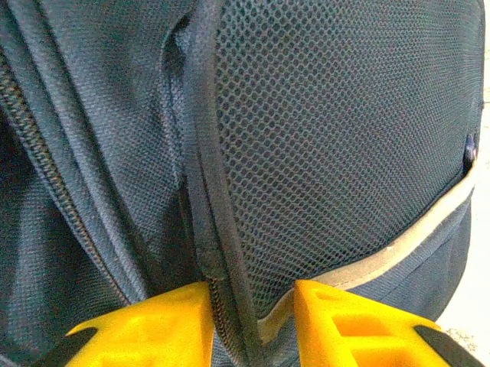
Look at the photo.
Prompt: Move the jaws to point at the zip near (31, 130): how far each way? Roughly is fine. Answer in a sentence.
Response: Adjust 5 cm left and 5 cm up.

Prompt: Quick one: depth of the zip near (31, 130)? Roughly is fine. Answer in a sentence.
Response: Its depth is about 7 cm.

